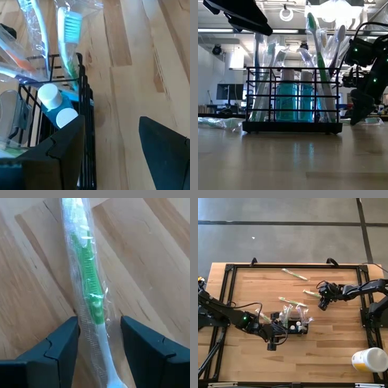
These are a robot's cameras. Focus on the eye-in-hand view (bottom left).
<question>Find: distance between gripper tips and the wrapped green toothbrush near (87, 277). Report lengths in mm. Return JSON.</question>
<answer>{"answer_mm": 31}</answer>
